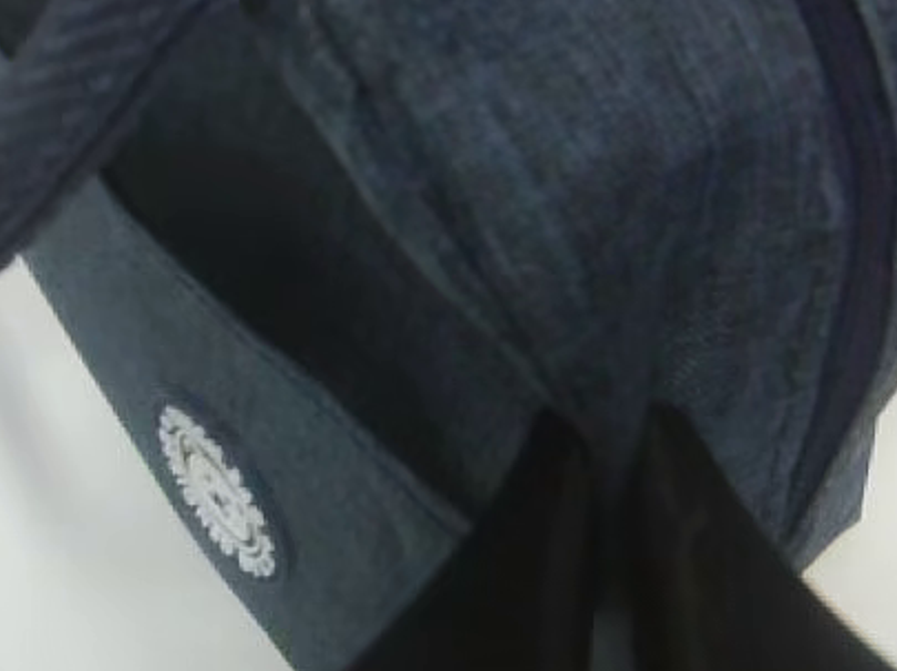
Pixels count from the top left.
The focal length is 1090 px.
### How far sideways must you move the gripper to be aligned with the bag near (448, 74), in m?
Looks like 0.016 m left.

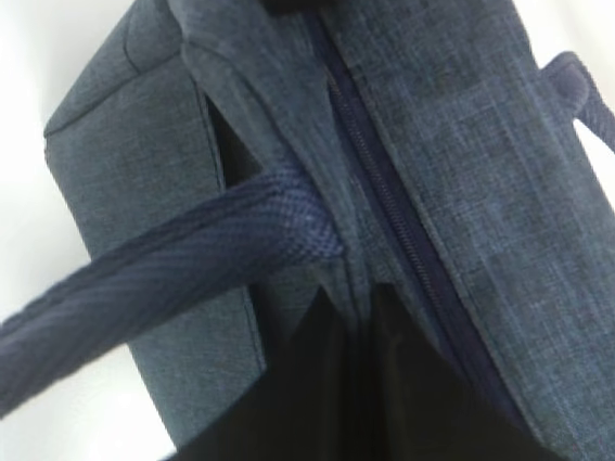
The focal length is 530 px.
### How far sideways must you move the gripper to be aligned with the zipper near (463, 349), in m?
Looks like 0.023 m right.

